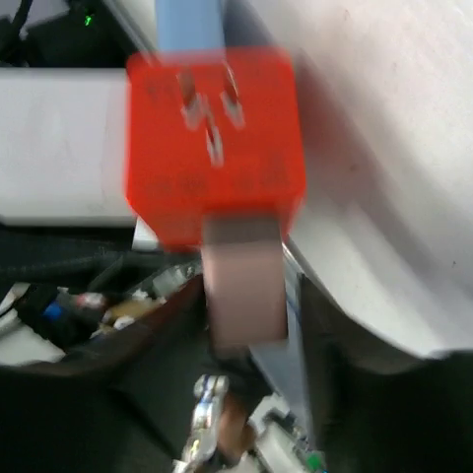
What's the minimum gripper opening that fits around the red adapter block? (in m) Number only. 0.057
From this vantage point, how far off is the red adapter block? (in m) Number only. 0.129
